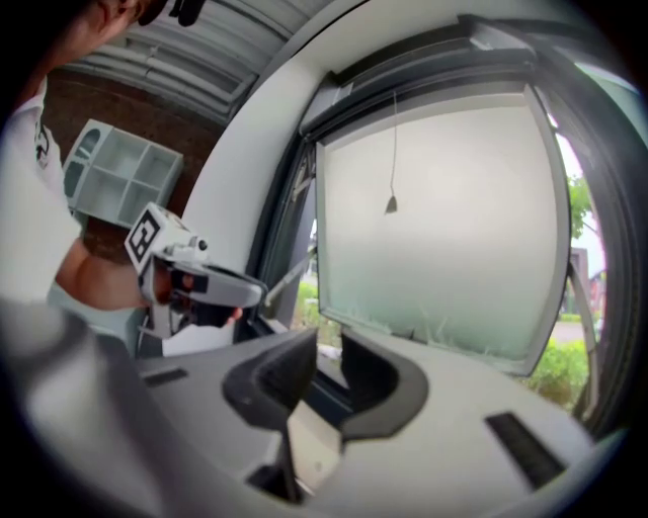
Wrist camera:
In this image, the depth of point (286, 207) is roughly 52.3 cm.
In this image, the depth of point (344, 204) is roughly 58.3 cm.
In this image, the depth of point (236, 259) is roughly 48.2 cm.
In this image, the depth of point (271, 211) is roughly 52.6 cm.
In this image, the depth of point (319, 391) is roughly 22.5 cm.
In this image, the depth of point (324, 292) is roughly 68.0 cm.
